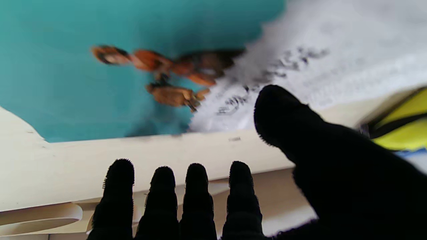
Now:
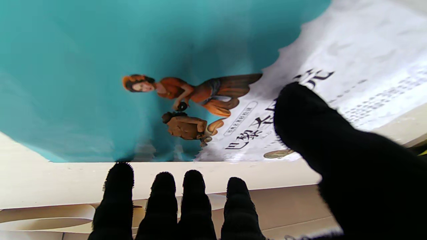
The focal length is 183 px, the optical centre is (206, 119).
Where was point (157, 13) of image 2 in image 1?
out of view
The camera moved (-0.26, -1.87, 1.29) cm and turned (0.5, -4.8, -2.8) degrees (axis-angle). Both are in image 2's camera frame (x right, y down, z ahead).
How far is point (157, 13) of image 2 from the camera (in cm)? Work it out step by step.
Same point in image 1: out of view, so can't triangulate
Estimated depth ≈ 6.2 cm
